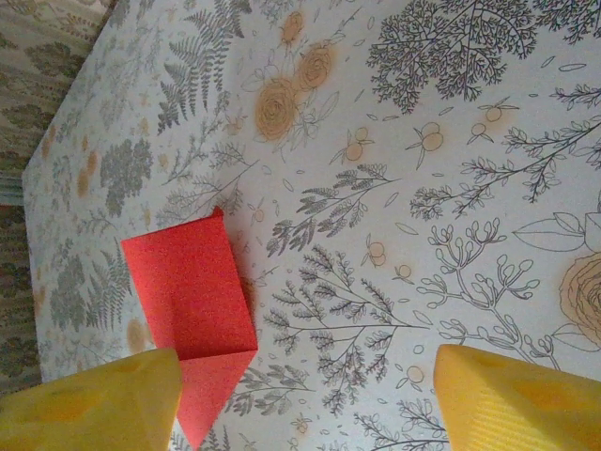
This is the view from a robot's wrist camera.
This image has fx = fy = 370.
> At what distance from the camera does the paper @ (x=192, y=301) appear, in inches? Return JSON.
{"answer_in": 10.8}
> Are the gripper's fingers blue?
No, they're yellow.
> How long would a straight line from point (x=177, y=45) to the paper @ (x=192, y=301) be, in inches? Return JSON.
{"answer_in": 9.6}
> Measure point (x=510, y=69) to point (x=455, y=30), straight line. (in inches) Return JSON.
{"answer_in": 1.4}
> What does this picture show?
It shows a folded red item on a floral-patterned surface, seen from between the fingers of a gripper.
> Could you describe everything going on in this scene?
A folded red piece, apparently paper, lies on a pale surface covered with botanical drawings of ferns, sprigs and peach-coloured flowers. Two yellow gripper fingers reach in from the bottom corners. Patterned fabric with a muted leafy design shows along the left edge.
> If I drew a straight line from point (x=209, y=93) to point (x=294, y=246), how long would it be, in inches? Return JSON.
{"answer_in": 6.3}
